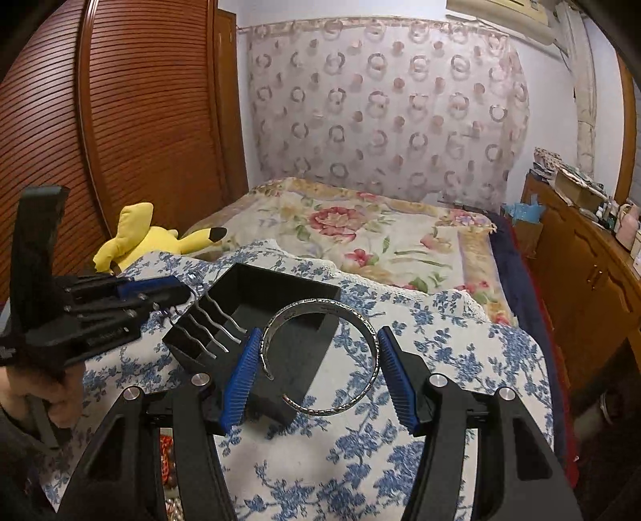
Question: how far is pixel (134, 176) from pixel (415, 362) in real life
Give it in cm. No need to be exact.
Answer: That's roughly 105 cm.

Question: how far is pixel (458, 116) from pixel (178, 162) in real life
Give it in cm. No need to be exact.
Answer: That's roughly 183 cm.

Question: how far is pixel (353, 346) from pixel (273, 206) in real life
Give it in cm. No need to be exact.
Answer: That's roughly 103 cm.

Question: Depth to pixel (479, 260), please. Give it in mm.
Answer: 819 mm.

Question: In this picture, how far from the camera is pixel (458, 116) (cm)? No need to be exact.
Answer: About 134 cm.

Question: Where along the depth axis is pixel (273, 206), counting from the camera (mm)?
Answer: Its depth is about 1162 mm.

